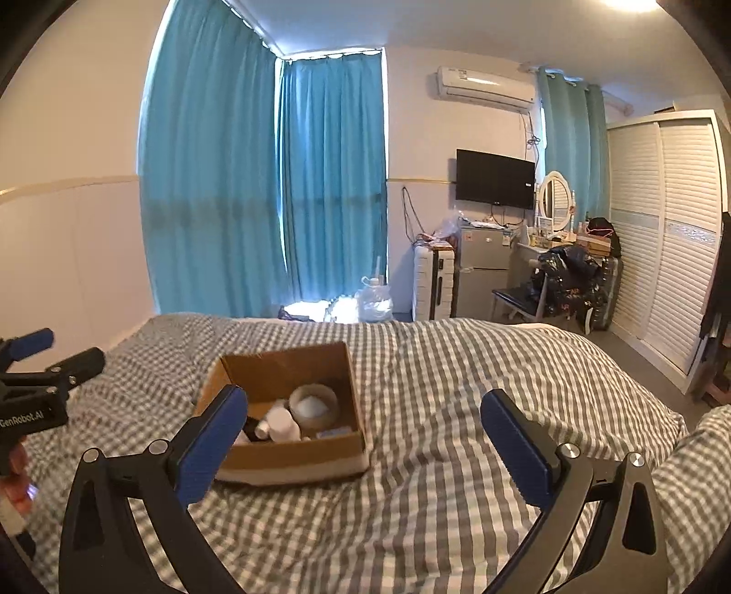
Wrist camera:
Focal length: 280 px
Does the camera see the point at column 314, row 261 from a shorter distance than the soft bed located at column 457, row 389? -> No
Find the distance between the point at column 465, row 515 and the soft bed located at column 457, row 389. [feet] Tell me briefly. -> approx 0.8 ft
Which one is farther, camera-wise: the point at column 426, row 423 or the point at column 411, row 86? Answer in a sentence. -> The point at column 411, row 86 is farther.
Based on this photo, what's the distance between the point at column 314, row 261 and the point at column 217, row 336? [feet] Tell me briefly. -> Roughly 6.2 ft.
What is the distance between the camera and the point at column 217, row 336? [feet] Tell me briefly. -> Maybe 2.2 ft.
